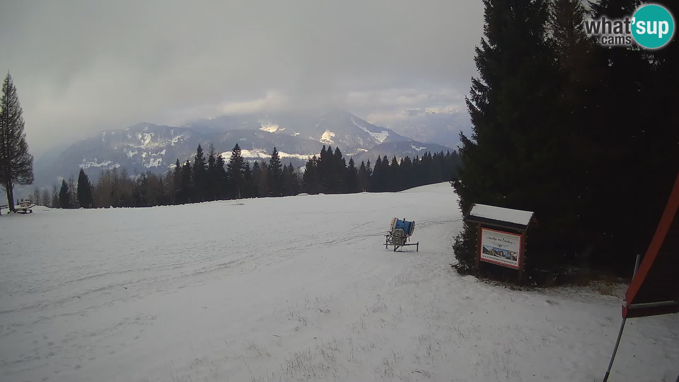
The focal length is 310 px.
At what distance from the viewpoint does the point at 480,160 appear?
36.2 feet

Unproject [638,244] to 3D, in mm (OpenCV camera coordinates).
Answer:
(8765, 1581, 9211)

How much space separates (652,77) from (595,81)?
132 cm

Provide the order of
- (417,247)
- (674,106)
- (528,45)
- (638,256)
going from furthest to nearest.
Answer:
1. (417,247)
2. (528,45)
3. (674,106)
4. (638,256)

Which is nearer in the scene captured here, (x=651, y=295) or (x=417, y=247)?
(x=651, y=295)

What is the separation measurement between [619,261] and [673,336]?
393cm

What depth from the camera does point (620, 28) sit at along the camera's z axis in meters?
9.86

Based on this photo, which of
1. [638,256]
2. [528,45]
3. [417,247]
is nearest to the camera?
[638,256]

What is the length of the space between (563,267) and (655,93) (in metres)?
5.79

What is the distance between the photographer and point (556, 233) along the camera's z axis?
9.70m

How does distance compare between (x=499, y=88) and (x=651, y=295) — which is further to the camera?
(x=499, y=88)

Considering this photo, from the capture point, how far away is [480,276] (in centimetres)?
1128

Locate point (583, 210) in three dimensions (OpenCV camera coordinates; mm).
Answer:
(7516, 593, 9672)

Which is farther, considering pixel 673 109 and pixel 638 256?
pixel 673 109

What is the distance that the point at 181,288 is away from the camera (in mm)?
12250

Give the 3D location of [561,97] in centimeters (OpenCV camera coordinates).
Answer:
(715, -300, 1010)

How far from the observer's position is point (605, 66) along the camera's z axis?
388 inches

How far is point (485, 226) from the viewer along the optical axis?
1097 cm

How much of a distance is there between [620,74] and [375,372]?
11.4m

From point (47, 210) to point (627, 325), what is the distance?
167 feet

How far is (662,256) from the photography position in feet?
14.2

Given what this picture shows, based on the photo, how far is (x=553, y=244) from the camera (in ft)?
34.2

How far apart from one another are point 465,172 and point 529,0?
6.33 m
